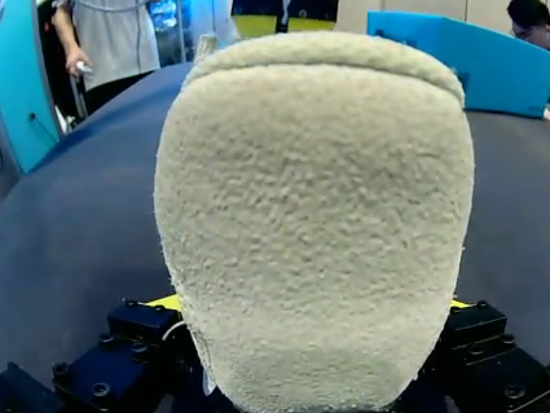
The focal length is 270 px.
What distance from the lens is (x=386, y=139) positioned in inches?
1.72

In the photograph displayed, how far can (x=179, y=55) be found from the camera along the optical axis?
1.781 m

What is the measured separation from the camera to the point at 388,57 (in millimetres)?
43

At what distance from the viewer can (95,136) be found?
36.1 cm

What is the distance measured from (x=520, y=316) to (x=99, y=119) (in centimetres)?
62.9

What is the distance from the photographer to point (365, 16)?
1534mm

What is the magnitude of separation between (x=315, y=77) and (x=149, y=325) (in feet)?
0.248

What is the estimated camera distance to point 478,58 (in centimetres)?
27.7

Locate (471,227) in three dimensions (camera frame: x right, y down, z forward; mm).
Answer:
(138, 17, 156)

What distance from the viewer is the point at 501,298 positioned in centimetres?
11.1

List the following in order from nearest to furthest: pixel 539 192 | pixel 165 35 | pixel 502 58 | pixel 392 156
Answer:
pixel 392 156 < pixel 539 192 < pixel 502 58 < pixel 165 35

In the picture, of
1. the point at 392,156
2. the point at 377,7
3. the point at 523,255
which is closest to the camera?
the point at 392,156

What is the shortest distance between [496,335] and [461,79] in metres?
0.398

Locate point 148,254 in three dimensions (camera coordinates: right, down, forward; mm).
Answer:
(-86, 33, 168)

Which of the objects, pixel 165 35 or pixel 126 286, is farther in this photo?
pixel 165 35

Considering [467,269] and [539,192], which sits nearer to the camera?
[467,269]

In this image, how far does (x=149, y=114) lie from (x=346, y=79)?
43.9cm

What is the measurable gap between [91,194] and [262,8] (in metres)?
0.237

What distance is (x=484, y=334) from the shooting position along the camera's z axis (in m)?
0.056

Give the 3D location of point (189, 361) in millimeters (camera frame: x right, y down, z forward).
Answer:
(-31, 53, 80)

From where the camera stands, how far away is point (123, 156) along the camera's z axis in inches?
11.39

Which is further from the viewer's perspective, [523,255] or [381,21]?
[381,21]

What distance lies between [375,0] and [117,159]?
2.065 m
